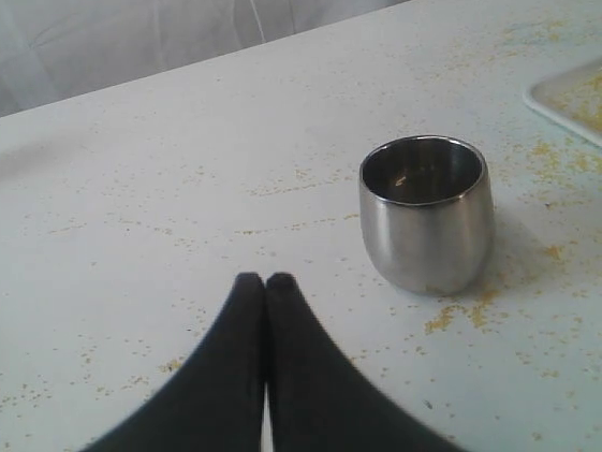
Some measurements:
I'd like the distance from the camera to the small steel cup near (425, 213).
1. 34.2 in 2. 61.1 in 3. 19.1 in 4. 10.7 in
4
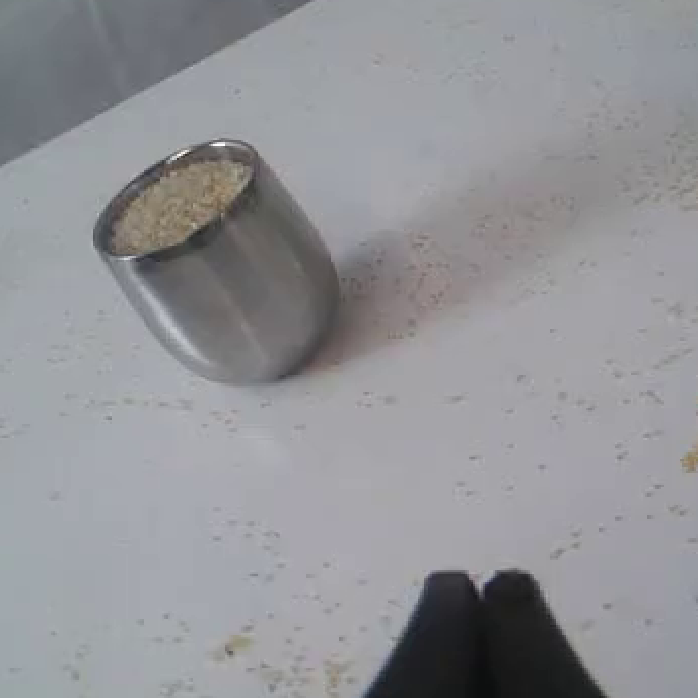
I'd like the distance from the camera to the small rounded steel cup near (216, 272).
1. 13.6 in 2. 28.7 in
1
